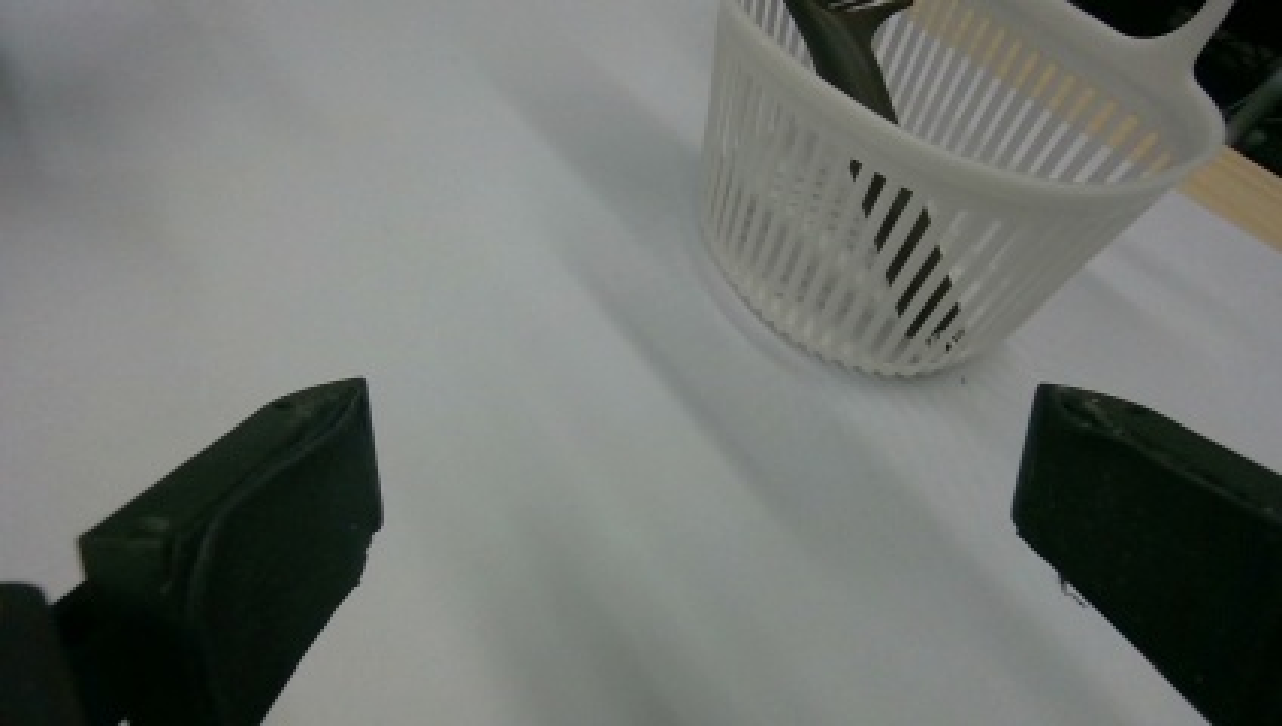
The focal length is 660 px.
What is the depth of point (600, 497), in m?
0.20
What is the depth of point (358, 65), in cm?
30.7
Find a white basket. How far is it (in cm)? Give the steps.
Position in the image: (1062, 122)
Edge pixels: (706, 187), (1168, 187)
Apparent size = 1168 - 706 = 462 px
Real size ≈ 12.9 cm
Distance = focal length · real size / apparent size = 660 · 12.9 / 462 = 18.4 cm
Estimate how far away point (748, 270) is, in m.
0.23
